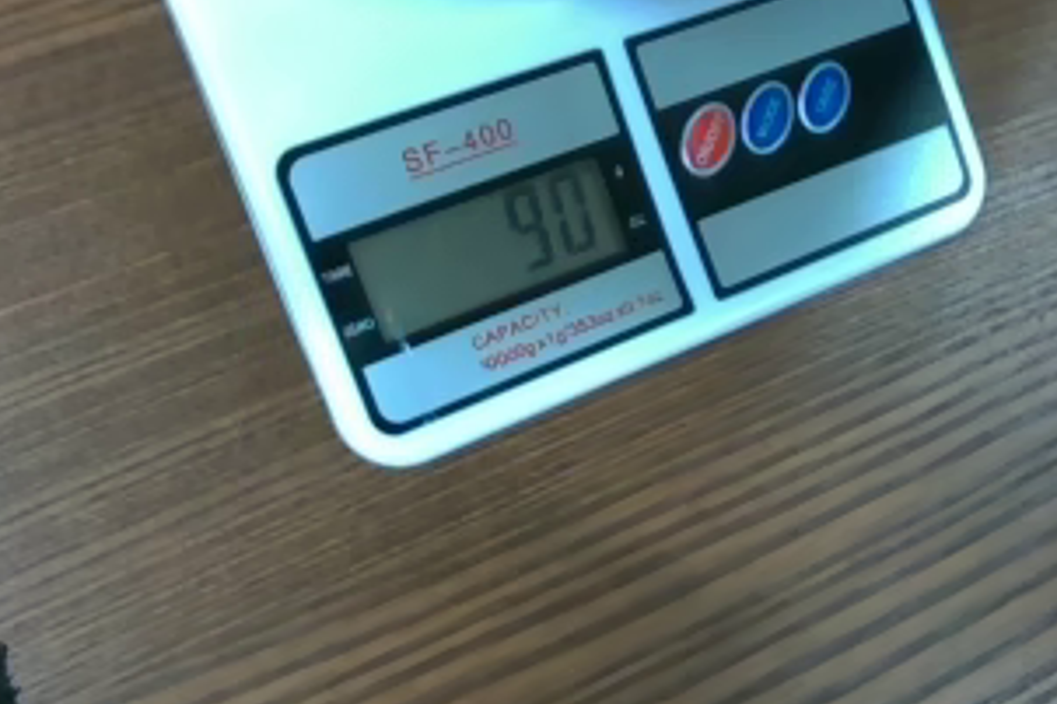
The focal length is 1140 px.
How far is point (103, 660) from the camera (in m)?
0.20
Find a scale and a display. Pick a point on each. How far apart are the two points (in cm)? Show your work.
Scale: pixel (593, 124), depth ≈ 22.4 cm
Display: pixel (453, 264), depth ≈ 21.4 cm
Difference across the image ≈ 3.8 cm
Depth difference = 22.4 − 21.4 = 1.0 cm
Total distance = √(difference across the image² + depth difference²) = √(3.8² + 1.0²) = 3.9 cm
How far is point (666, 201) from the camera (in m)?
0.23
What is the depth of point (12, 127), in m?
0.21
